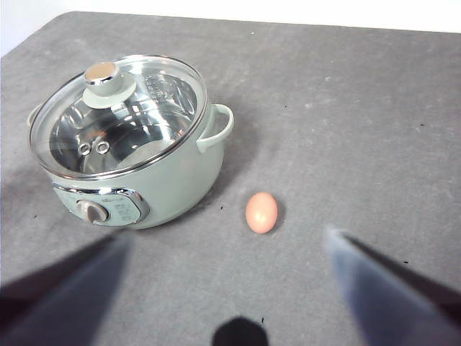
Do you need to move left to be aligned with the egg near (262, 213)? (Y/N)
N.
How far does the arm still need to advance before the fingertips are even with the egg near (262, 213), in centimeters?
25.7
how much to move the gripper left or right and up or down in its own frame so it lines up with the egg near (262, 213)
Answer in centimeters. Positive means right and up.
3.5, -12.9
